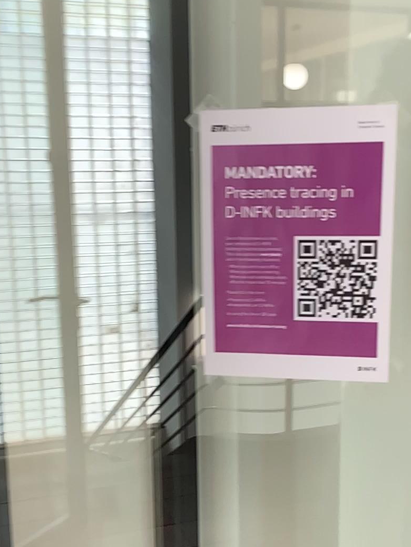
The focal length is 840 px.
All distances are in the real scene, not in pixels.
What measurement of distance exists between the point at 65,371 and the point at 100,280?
0.25 meters

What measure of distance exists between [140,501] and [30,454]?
43 cm

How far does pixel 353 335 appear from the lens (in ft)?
3.04

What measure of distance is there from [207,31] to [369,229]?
1.83 feet

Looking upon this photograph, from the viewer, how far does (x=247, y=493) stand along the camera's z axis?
1.45m

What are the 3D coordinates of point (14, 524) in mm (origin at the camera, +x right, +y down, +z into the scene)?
(-461, 606, 1993)

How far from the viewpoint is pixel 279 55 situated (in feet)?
4.69

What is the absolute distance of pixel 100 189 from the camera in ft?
5.33

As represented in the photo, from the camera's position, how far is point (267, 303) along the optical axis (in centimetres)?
94

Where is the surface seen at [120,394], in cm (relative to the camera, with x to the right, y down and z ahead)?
(-17, 24, 164)

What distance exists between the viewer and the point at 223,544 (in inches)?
56.2

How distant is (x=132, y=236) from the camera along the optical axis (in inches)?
61.4

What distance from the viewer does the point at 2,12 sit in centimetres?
184

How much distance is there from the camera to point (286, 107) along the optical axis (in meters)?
1.39

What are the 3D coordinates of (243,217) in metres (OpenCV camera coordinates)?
(0.04, -0.06, 0.93)
